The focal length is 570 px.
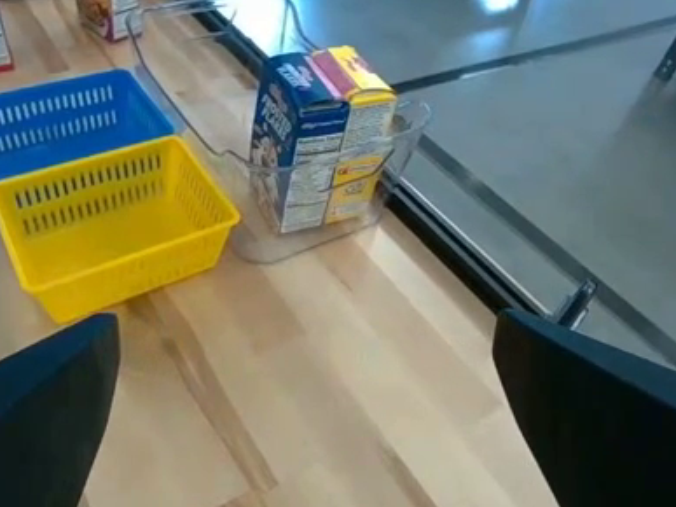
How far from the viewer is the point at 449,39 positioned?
280.6 cm

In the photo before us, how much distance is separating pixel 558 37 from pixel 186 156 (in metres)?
2.995

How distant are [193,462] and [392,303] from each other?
192 mm

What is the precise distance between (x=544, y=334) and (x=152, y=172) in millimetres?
408

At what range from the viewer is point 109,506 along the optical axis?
1.001ft

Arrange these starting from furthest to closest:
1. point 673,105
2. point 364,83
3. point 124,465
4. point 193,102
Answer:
1. point 673,105
2. point 193,102
3. point 364,83
4. point 124,465

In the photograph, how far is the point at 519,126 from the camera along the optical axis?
7.694 ft

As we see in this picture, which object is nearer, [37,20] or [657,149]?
[37,20]

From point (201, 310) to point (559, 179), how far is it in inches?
77.04

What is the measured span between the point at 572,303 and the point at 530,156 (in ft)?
6.202

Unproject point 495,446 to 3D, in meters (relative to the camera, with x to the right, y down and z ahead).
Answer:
(0.099, 0.124, 0.381)

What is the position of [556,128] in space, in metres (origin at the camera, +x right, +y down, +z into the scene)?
(0.858, -0.498, 2.376)

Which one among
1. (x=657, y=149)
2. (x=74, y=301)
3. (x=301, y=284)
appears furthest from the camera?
(x=657, y=149)

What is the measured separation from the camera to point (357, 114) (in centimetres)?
40.6

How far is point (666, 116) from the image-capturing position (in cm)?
257.9

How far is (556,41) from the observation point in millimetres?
2949

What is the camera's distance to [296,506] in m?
0.328

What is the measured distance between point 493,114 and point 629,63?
3.212 ft

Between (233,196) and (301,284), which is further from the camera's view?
(233,196)

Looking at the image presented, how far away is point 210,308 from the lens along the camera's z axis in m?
0.410

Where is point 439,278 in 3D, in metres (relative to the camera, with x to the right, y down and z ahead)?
(0.080, 0.020, 0.474)

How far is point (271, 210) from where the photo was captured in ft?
1.515

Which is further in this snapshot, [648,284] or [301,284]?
[648,284]
